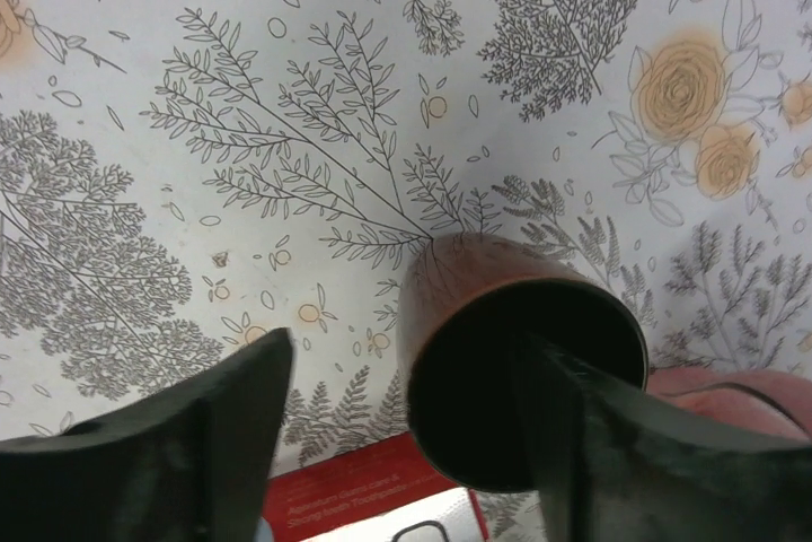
> How far do I need to slide sideways to line up with the dark red-brown mug at 486,288, in m? Roughly is fine.
right by 0.02
